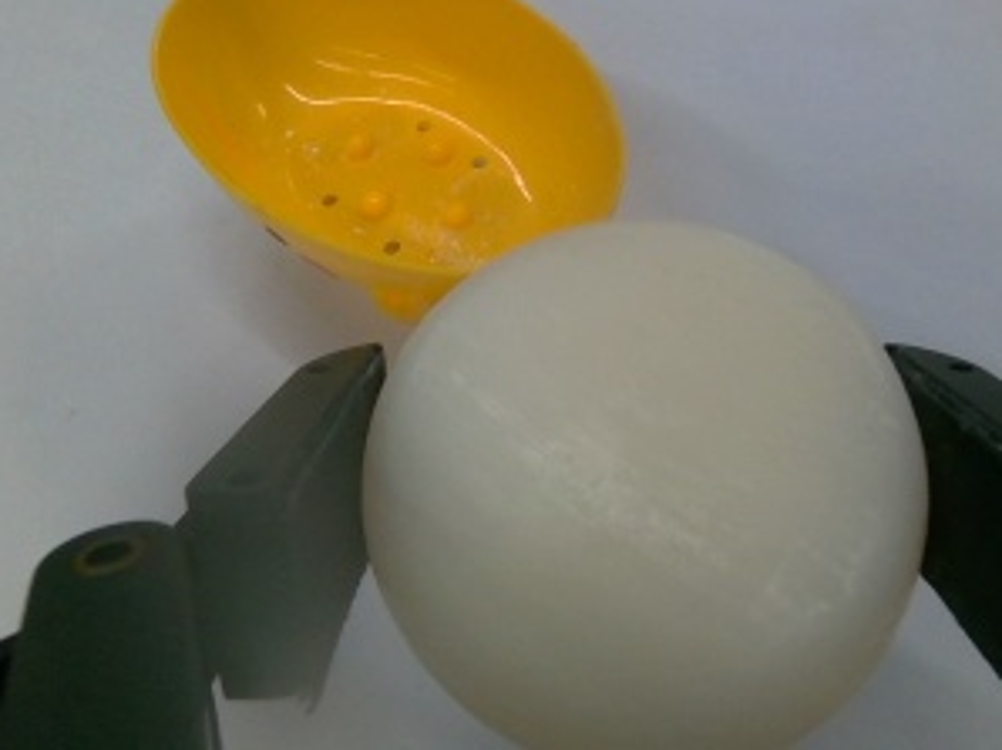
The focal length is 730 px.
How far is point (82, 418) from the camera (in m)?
0.19
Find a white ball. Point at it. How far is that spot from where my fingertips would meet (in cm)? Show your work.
Where the fingertips would meet: pixel (624, 388), depth ≈ 11.2 cm
White ball: pixel (643, 455), depth ≈ 7.3 cm
Ahead = object depth - fingertip depth = 7.3 - 11.2 = -3.9 cm
Right of the fingertips ≈ -0.1 cm
Down from the fingertips ≈ 0.4 cm
Straight-line distance = √(ahead² + right² + down²) = √((-3.9)² + (-0.1)² + 0.4²) = 3.9 cm
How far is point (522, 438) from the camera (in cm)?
7.4
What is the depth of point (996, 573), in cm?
7.3
